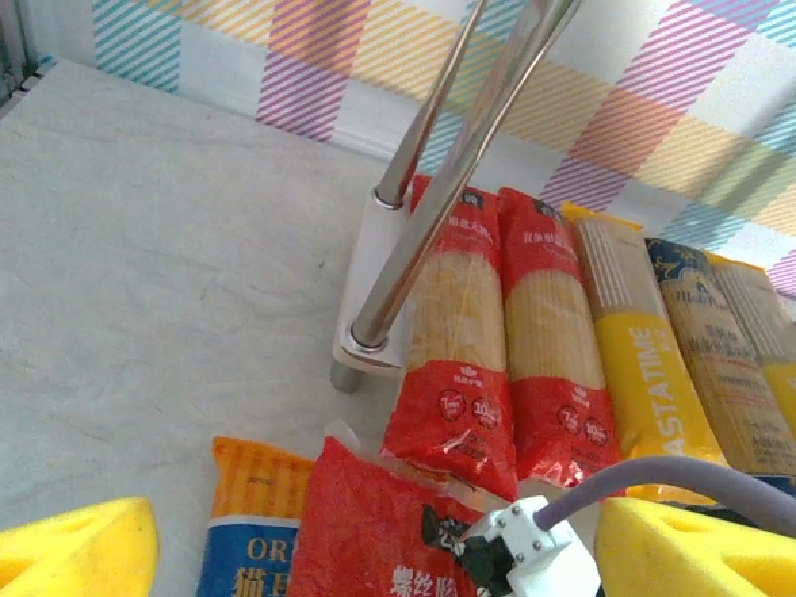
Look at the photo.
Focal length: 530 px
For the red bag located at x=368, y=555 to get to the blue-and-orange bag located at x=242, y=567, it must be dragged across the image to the left.
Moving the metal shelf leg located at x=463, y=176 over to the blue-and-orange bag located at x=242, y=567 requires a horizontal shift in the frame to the left.
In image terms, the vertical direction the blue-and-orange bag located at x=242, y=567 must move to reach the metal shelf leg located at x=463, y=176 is up.
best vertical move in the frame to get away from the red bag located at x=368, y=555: up
